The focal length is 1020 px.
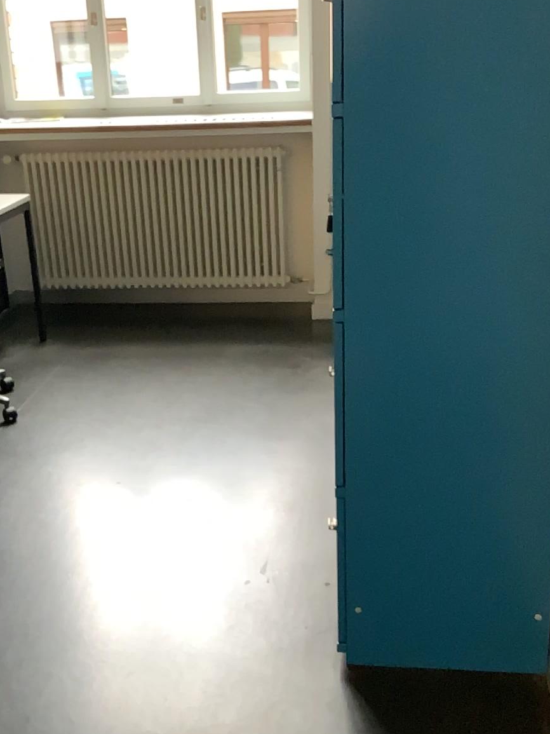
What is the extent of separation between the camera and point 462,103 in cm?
201

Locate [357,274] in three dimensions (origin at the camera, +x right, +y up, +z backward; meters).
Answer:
(0.17, 0.19, -2.14)

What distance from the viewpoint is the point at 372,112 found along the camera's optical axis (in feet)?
6.68

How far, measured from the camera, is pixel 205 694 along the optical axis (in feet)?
7.79

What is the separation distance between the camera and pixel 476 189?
2.06 meters

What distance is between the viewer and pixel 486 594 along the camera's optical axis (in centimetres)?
237

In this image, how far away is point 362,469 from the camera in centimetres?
229

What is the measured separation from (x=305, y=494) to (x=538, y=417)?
1.32 metres

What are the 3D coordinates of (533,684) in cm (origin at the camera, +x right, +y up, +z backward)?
(61, -75, -238)

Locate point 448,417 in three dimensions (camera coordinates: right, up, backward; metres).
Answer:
(0.38, -0.11, -2.23)

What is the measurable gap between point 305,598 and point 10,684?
32.4 inches

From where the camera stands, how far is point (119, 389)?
4395mm

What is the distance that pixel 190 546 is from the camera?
3.07 meters

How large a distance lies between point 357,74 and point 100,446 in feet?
7.09

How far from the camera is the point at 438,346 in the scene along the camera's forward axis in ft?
7.17
